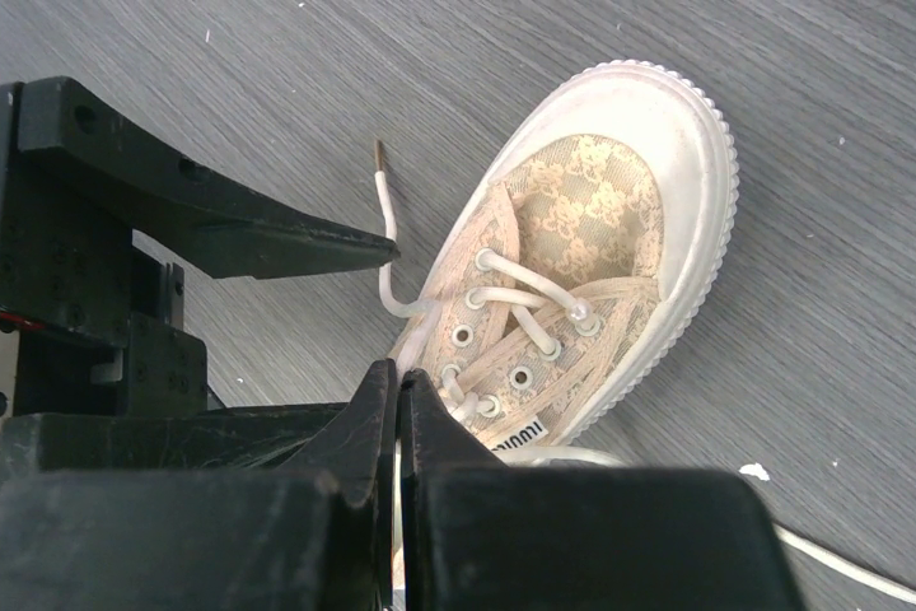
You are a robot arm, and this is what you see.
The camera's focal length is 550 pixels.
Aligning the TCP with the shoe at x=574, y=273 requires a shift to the right.
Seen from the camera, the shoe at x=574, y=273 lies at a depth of 21.6 cm.
